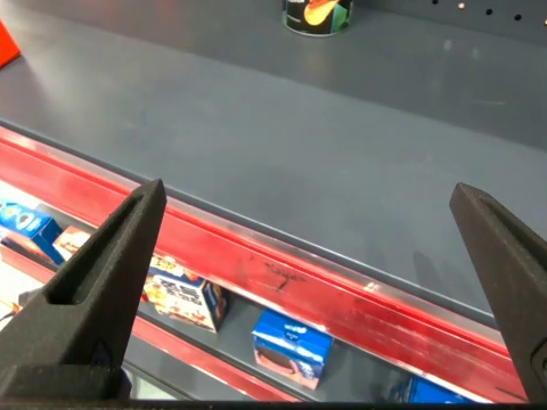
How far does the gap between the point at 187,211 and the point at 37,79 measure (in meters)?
0.173

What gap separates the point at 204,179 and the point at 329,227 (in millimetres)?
77

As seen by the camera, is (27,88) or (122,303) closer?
(122,303)

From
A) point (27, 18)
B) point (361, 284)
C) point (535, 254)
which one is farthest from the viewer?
point (27, 18)

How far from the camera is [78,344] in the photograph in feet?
0.225

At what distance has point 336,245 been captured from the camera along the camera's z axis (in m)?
0.186

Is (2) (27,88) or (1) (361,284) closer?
(1) (361,284)

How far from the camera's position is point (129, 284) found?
9.2 cm

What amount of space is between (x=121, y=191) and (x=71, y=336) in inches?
6.70

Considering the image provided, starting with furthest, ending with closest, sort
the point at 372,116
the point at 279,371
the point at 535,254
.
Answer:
the point at 279,371 > the point at 372,116 > the point at 535,254

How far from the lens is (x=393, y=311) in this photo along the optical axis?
6.90 inches

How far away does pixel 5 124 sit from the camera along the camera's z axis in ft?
0.852

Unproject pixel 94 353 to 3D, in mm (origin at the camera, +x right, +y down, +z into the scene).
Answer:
(-35, 29, 74)

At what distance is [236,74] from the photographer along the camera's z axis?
0.901ft

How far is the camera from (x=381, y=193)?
20.4 centimetres

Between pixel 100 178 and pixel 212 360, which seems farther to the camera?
pixel 212 360

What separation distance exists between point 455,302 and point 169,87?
0.230m

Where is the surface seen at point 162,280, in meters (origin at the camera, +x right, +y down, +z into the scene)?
(-0.129, 0.088, 0.436)

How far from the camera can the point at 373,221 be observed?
0.193 m

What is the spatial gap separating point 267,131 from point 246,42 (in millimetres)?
105

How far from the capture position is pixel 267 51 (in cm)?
29.0

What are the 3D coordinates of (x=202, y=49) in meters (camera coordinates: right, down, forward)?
(-0.056, -0.123, 0.296)

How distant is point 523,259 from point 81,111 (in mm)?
267
